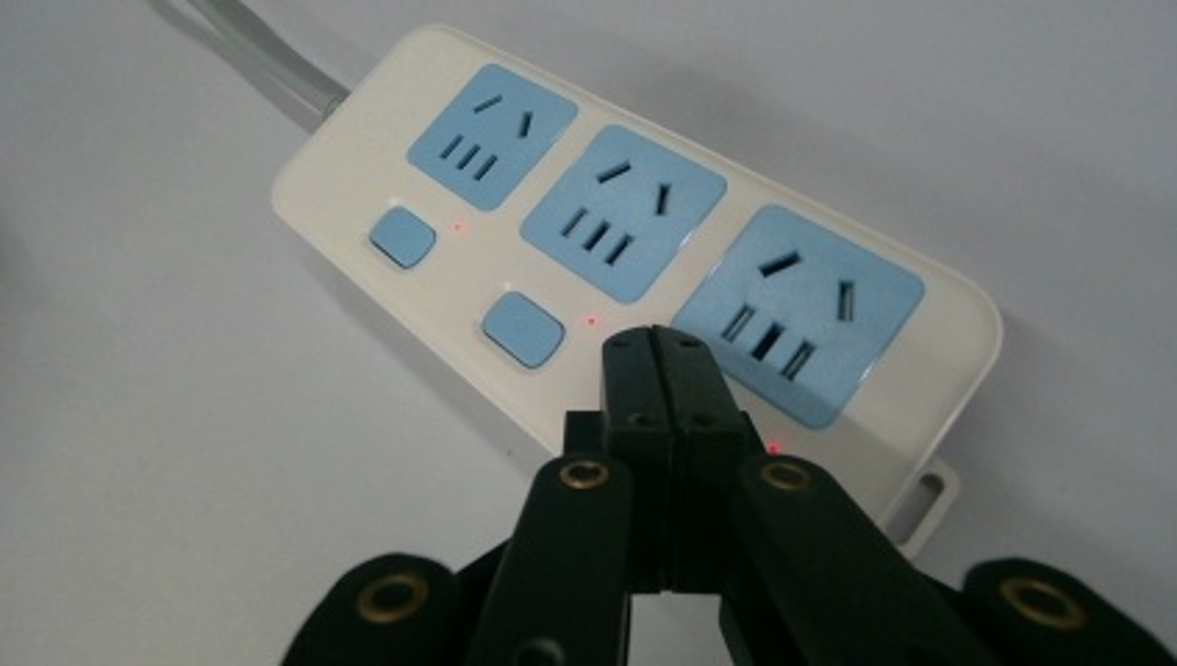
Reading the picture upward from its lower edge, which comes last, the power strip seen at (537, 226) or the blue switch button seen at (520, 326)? The power strip.
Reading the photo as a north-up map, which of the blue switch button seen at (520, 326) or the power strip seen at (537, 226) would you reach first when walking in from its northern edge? The power strip.
